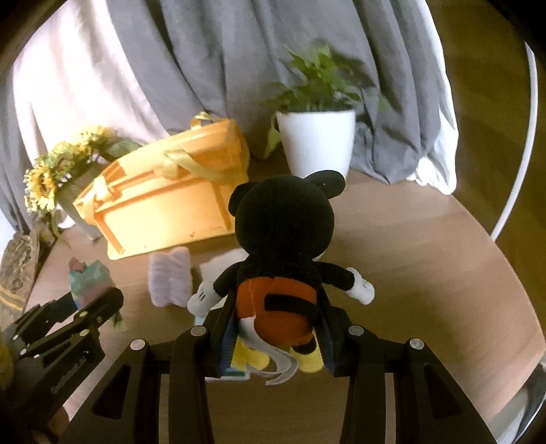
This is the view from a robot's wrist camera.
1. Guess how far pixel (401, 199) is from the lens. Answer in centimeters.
34.3 centimeters
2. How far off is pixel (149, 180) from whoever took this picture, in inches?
9.1 inches
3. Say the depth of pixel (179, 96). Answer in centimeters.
35.0 centimeters
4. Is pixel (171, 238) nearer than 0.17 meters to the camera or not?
Nope
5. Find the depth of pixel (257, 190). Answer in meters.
0.126 meters
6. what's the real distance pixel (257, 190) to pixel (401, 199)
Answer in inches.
13.1 inches
